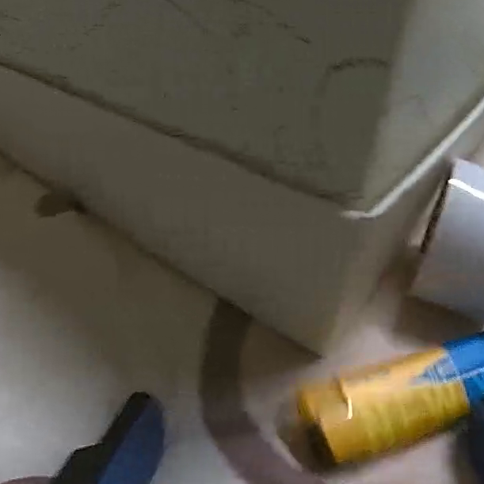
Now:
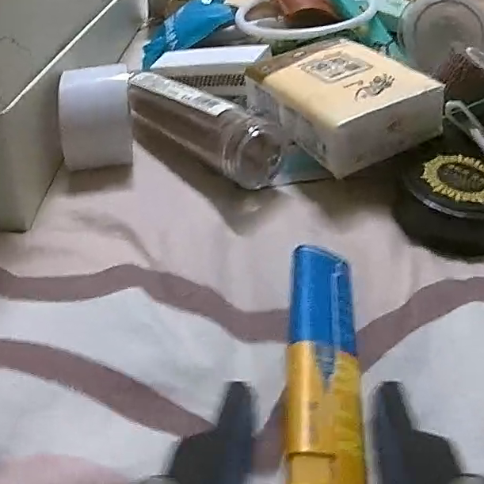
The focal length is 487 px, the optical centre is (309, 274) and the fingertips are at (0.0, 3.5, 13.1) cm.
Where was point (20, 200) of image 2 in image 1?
[336, 324]
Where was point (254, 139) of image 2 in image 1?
out of view
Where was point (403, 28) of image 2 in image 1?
out of view
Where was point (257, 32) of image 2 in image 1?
out of view
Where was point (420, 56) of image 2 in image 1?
out of view
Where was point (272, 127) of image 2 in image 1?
out of view
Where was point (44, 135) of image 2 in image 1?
[396, 237]
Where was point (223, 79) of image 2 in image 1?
out of view
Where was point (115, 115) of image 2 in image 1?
out of view
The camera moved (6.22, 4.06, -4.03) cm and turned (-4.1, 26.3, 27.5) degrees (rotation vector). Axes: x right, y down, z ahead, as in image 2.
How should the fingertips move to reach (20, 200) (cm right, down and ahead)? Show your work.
Match in image 1: (336, 324)
Lens distortion: too large to triangulate
Depth ≈ 15.4 cm
Right of the camera ≈ -10.6 cm
Down from the camera ≈ -2.7 cm
Offset = (right, down, depth) − fingertips = (-10.6, -2.7, 15.4) − (0.0, 3.5, 13.1) = (-10.6, -6.2, 2.3) cm
Between the fingers? no
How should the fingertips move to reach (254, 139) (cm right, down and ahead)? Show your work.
Match in image 1: out of view, so can't triangulate
Depth ≈ 16.6 cm
Right of the camera ≈ -1.9 cm
Down from the camera ≈ -4.8 cm
Offset = (right, down, depth) − fingertips = (-1.9, -4.8, 16.6) − (0.0, 3.5, 13.1) = (-1.9, -8.3, 3.5) cm
Between the fingers? no
